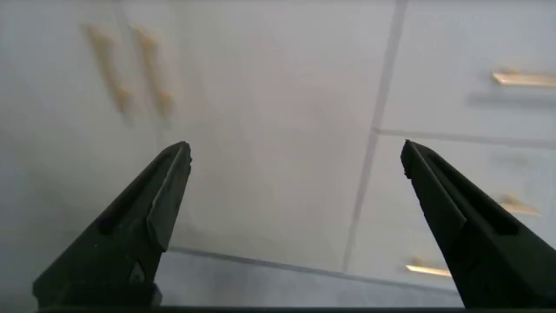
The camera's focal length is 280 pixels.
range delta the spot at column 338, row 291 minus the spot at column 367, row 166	17.4 cm
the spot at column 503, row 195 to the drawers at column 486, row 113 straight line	21.1 cm
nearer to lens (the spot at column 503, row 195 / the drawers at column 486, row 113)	the drawers at column 486, row 113
